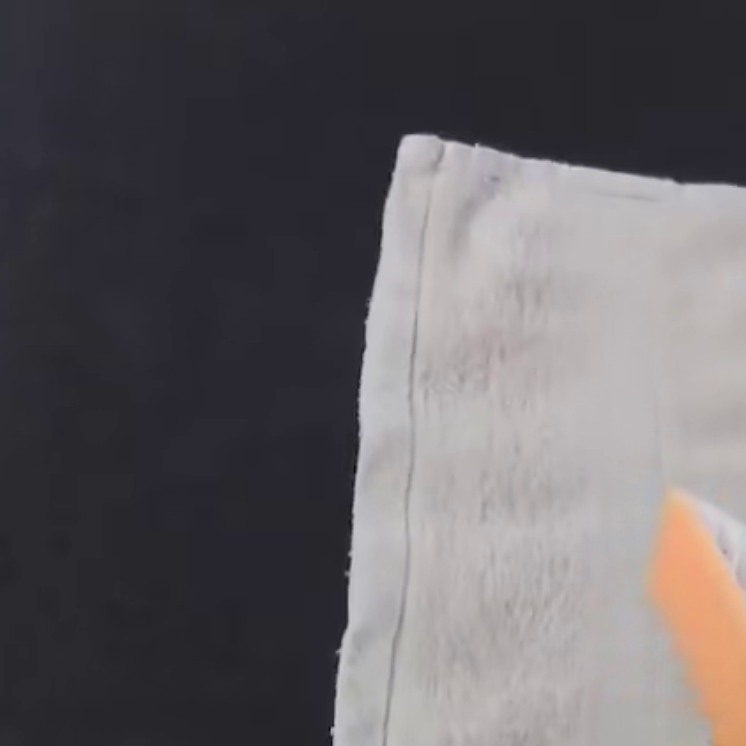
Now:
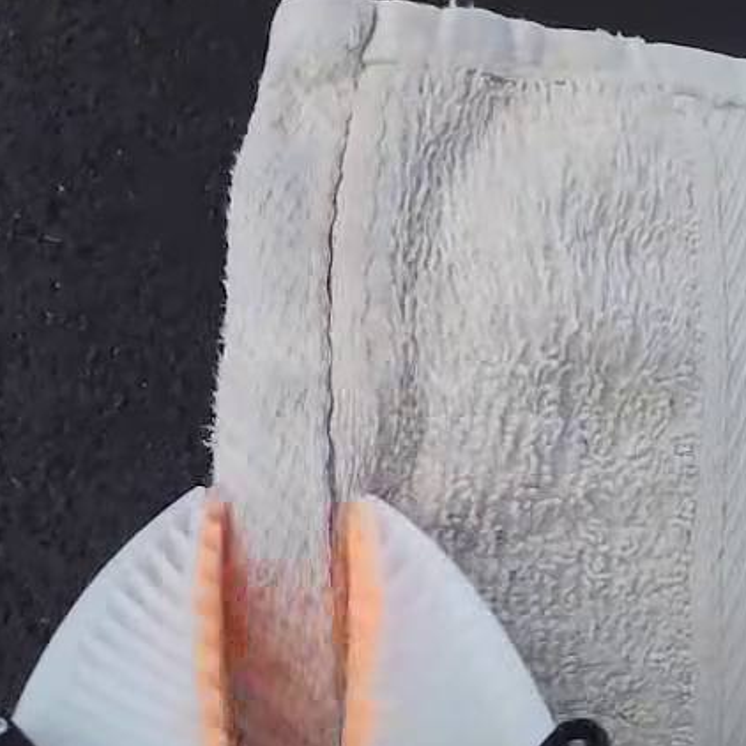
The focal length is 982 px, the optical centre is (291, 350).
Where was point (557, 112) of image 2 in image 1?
[521, 192]
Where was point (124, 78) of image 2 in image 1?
[327, 162]
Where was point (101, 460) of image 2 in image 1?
[312, 309]
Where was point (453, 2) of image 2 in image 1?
[477, 145]
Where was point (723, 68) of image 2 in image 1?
[604, 174]
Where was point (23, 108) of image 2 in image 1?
[280, 169]
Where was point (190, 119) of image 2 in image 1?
[355, 182]
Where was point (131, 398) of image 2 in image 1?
[326, 287]
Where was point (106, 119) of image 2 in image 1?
[319, 178]
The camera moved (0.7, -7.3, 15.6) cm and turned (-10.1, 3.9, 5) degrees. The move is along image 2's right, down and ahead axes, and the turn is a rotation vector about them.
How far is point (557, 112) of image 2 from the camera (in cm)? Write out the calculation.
Match in image 1: (521, 192)
Lens distortion: too large to triangulate
Depth ≈ 13.1 cm
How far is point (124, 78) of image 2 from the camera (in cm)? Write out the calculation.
Match in image 1: (327, 162)
Lens distortion: too large to triangulate
Depth ≈ 12.7 cm
